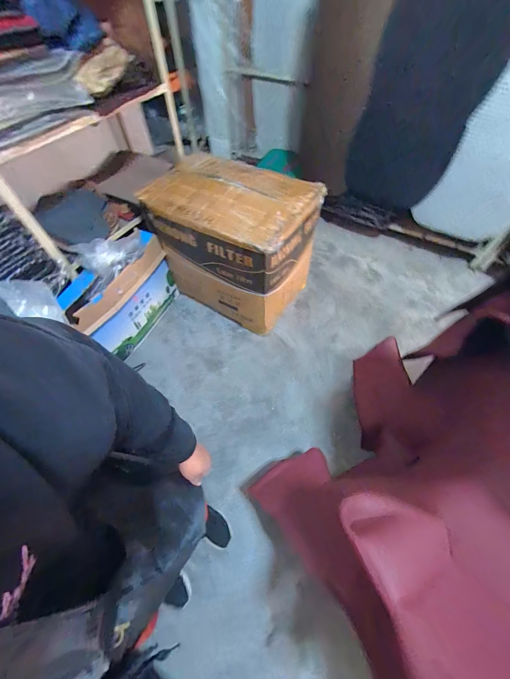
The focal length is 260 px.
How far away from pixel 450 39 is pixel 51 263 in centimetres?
196.0

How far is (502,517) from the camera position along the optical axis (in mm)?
433

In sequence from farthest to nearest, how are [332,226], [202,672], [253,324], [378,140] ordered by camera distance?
[332,226] → [378,140] → [253,324] → [202,672]

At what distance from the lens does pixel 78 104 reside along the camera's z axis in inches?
37.54

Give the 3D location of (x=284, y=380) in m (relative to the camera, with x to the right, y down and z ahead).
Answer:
(0.148, 0.205, 1.309)

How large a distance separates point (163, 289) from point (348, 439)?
1.22 m

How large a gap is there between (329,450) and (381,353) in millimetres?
514

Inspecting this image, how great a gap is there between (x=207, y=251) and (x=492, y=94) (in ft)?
4.55

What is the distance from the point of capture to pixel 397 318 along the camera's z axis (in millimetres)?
1457

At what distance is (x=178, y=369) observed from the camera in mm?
1402

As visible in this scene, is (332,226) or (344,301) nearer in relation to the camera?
(344,301)

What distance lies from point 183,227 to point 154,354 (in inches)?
27.03

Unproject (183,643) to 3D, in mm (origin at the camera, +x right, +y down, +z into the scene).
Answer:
(-224, 951, 823)

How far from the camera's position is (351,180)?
1.72 m

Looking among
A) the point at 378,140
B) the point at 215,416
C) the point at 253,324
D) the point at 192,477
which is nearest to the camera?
the point at 192,477

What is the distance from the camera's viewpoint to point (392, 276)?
1.73 metres

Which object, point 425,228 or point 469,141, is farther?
point 425,228

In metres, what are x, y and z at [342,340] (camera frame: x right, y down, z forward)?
(0.488, 0.004, 1.476)

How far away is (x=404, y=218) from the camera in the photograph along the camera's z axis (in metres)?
1.68

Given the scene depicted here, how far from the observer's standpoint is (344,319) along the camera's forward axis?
154.0 cm

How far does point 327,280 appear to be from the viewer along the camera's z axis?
1676 millimetres

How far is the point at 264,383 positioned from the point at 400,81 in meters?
1.62
